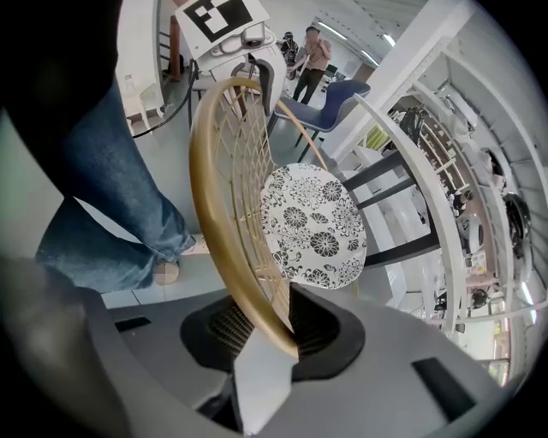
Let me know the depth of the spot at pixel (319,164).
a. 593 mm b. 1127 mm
b
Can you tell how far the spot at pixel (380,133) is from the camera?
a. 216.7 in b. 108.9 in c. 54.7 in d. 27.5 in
c
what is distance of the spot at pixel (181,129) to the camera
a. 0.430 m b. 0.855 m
b
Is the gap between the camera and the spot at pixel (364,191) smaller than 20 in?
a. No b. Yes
a
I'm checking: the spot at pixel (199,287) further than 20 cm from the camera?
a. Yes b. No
a
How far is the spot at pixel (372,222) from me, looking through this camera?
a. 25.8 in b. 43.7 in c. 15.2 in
b
